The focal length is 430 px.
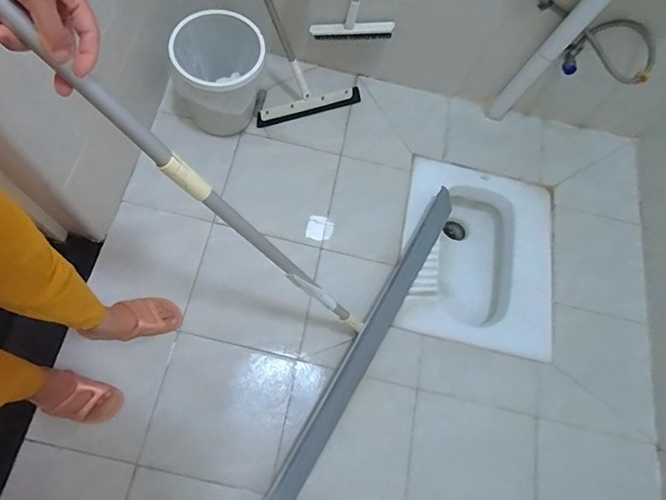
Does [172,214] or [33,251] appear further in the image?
[172,214]

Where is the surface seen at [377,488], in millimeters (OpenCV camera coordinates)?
(95, 530, 961)

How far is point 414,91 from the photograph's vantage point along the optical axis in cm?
131.8

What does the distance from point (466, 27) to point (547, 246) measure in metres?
0.621

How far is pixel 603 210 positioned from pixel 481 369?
0.587 m

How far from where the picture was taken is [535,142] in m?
1.327

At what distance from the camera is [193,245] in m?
1.086

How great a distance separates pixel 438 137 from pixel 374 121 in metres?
0.192

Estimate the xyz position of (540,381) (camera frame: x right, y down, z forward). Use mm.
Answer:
(505, 325, 1107)

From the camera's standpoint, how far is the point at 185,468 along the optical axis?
0.916 m

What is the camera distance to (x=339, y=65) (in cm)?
130.3

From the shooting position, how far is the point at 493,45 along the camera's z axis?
1160mm

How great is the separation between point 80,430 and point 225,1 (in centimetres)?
110.4

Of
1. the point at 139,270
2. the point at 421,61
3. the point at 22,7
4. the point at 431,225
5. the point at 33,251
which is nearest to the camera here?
the point at 22,7

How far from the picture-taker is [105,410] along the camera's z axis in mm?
913

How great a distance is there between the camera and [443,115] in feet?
4.274

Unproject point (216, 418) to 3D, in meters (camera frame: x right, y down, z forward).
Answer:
(-0.271, 0.391, 0.970)

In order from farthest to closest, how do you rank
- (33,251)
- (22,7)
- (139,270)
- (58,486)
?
(139,270), (58,486), (33,251), (22,7)

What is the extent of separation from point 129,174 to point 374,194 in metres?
0.662

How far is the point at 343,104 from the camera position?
1267 mm

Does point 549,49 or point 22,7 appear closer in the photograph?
point 22,7

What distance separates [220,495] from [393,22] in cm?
119.8

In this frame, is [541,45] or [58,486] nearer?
[58,486]
